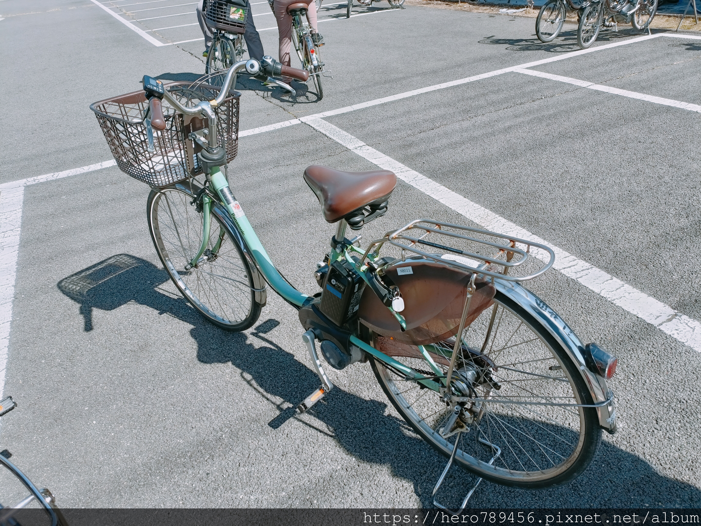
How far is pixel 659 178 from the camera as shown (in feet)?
14.3

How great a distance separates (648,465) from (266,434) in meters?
1.77

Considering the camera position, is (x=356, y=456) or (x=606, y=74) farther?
(x=606, y=74)

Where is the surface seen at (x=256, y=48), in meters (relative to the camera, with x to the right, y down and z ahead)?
(-1.43, -3.25, 7.61)

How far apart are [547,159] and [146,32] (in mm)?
11188

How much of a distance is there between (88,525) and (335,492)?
1.09 m

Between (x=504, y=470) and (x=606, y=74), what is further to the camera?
(x=606, y=74)

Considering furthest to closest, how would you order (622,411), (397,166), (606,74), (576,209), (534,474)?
(606,74) > (397,166) > (576,209) > (622,411) > (534,474)

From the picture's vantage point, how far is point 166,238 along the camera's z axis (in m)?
3.43

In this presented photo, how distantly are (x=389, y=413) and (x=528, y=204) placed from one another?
2.40m

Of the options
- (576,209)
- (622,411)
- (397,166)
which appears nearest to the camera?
(622,411)

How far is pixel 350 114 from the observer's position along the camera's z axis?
6.36 m

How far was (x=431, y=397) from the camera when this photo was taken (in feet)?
8.55

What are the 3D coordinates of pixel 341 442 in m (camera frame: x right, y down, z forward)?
(-0.04, 0.89, 2.47)

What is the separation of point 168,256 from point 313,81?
14.7 ft

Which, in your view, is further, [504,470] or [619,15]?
[619,15]

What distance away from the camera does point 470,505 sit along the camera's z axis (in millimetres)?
2162

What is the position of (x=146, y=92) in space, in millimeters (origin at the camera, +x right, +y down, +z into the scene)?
(-896, -749, 2199)

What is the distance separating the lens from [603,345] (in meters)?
2.82

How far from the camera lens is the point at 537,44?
8.59m

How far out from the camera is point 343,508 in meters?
2.20

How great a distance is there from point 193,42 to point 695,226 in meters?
10.3

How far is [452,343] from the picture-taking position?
219cm
